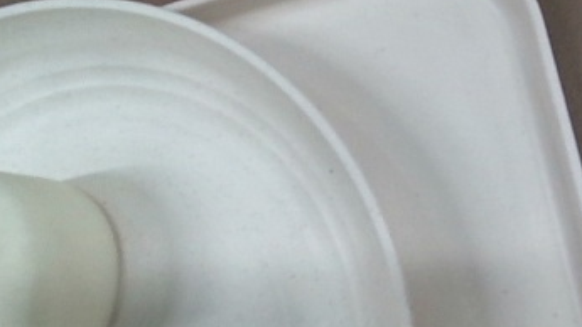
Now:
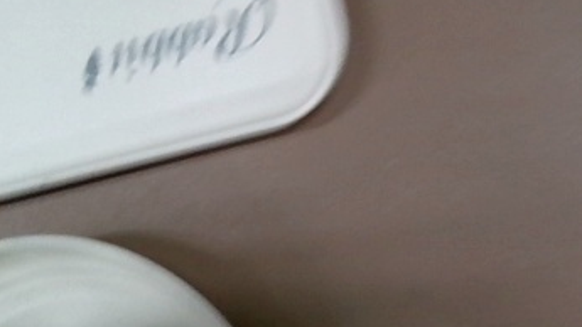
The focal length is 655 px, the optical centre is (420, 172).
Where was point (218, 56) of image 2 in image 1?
out of view
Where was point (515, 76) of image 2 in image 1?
out of view
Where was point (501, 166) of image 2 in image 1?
out of view
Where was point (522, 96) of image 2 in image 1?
out of view
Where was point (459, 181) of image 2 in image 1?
out of view
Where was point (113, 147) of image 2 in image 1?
out of view
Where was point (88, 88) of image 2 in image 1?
out of view
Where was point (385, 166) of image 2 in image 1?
out of view
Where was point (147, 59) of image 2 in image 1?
out of view
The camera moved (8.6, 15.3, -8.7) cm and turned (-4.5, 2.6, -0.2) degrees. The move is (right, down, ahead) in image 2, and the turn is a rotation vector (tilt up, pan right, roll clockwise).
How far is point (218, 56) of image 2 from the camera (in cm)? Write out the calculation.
Same point in image 1: out of view, so can't triangulate
Depth by eye: about 25.5 cm
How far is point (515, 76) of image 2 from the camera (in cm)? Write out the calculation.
Same point in image 1: out of view, so can't triangulate
Depth by eye: about 24.2 cm
